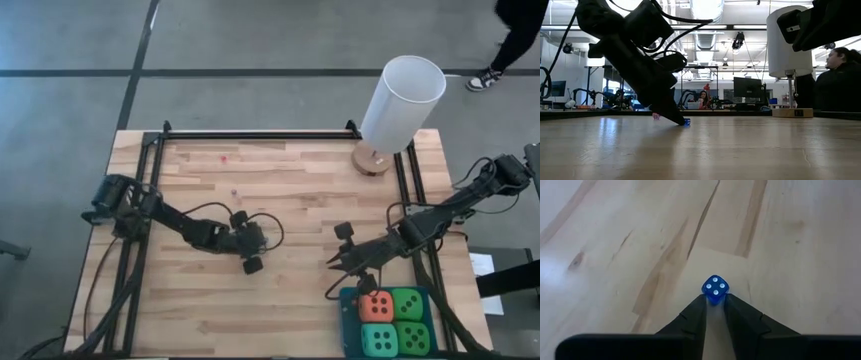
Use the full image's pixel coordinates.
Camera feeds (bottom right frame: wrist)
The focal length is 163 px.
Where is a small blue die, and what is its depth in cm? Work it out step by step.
Position in the image: (715, 288)
Edge pixels: (706, 280), (723, 298)
Span in the image = √((723 − 706)² + (298 − 280)²) = 25 px
Physical span ≈ 1.5 cm
Distance = focal length × physical span ÷ span in the image = 163 × 1.5 ÷ 25 = 9.8 cm
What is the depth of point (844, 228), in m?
0.12
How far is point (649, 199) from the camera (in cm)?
14.1
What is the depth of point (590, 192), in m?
0.15
